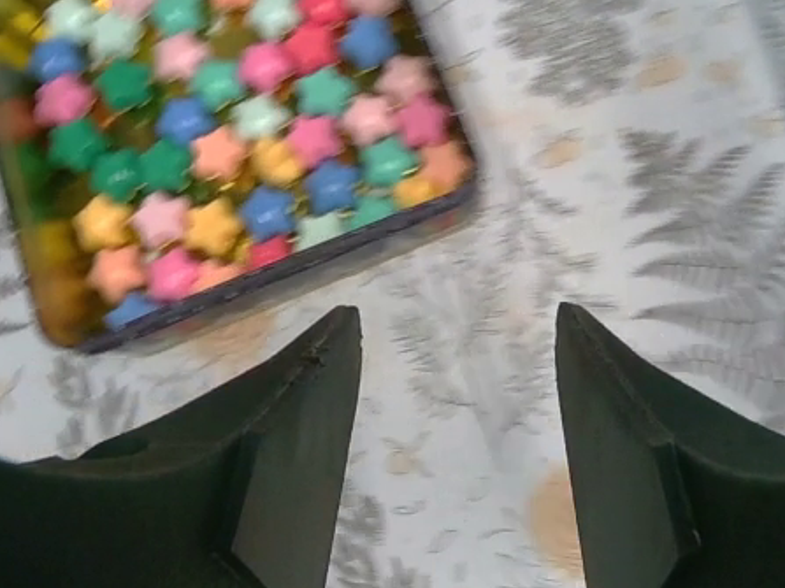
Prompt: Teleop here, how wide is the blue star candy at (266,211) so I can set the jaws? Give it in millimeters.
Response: 22 mm

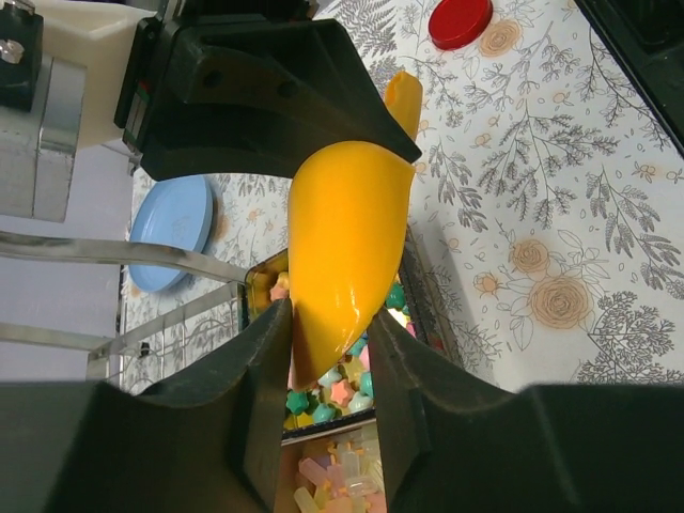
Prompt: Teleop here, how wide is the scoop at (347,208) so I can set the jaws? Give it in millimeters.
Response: 40 mm

